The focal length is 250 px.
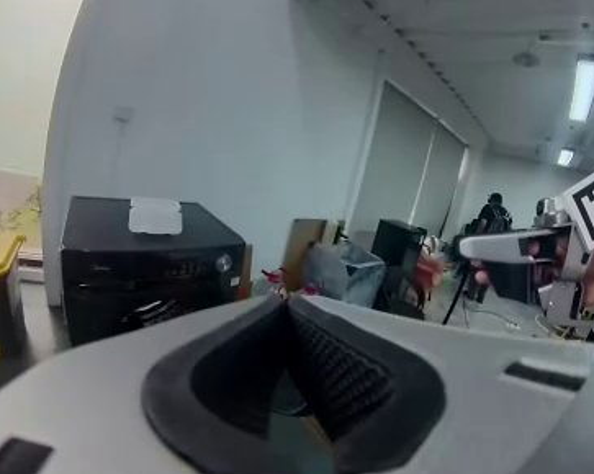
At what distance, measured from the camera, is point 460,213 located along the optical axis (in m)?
4.964

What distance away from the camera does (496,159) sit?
4.476m

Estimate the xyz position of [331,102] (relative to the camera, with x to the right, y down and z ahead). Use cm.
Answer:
(29.1, -107.2, 177.6)

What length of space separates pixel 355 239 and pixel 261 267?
53.10 inches

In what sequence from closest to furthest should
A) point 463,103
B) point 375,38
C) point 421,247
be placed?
1. point 375,38
2. point 421,247
3. point 463,103

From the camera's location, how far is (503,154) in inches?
172.03

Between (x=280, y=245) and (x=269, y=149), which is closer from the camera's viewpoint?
(x=269, y=149)

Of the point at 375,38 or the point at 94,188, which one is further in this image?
the point at 375,38

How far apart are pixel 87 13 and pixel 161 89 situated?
22.96 inches

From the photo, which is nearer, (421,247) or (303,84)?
(303,84)

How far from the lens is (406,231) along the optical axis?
8.080 ft

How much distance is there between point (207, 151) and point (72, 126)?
0.767 meters

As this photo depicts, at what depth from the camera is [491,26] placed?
3.991ft

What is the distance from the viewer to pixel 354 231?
2818 mm

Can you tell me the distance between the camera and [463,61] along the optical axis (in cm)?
190.7

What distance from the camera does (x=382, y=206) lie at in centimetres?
300.6

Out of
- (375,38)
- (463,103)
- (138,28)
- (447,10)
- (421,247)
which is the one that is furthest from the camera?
(463,103)

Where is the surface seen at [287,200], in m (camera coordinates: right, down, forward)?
(-0.075, -0.282, 1.894)

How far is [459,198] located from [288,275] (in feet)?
14.837

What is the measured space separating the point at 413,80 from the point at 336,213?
1.826m

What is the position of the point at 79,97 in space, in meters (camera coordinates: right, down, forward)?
(-1.102, -0.640, 0.843)

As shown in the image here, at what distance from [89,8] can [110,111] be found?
0.576 metres

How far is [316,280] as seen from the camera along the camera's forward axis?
2105mm
